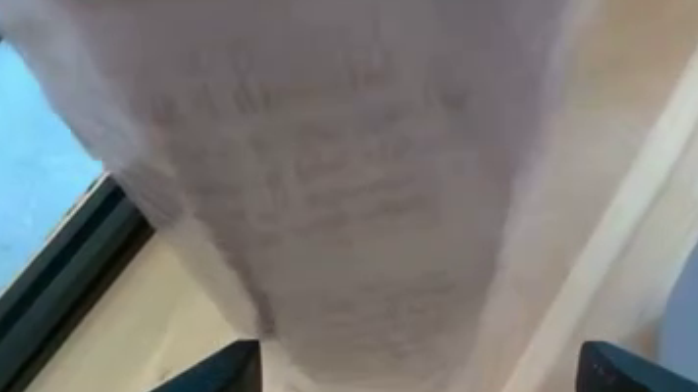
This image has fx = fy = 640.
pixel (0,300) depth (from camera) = 0.235 meters.
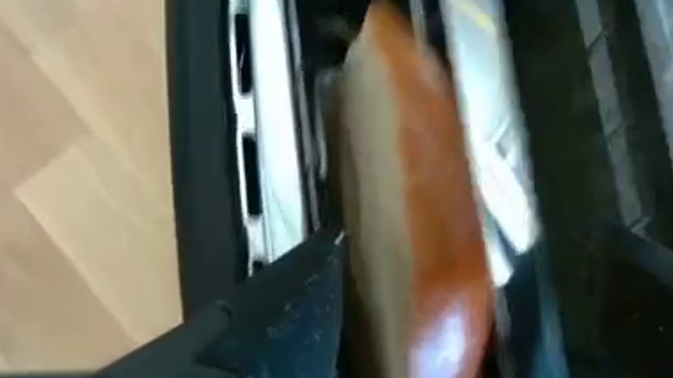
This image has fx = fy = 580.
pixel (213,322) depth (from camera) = 0.071 meters.
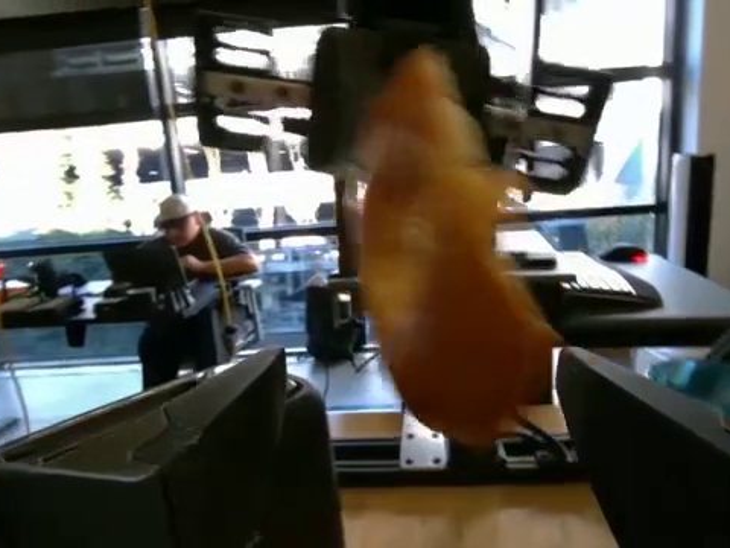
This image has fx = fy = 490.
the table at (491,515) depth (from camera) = 0.476 meters.
